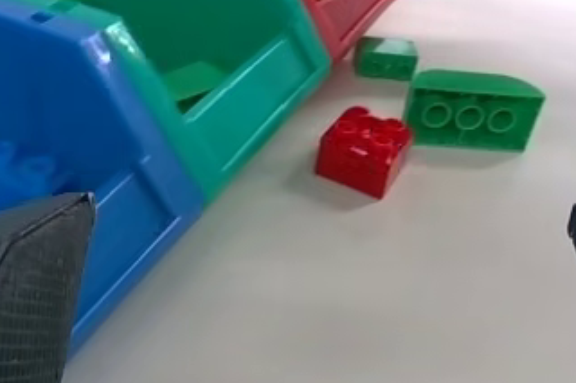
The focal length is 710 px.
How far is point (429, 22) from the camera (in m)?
0.45
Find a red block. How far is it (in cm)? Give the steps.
Location: (364, 148)
Edges: (325, 133), (402, 164)
Size in pixels = √((402 - 325)² + (164 - 133)²) = 83 px
Real size ≈ 3.5 cm
Distance from the camera = focal length × real size / size in pixels = 710 × 3.5 / 83 = 29.9 cm
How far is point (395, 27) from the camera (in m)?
0.44
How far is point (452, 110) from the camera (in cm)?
33.2
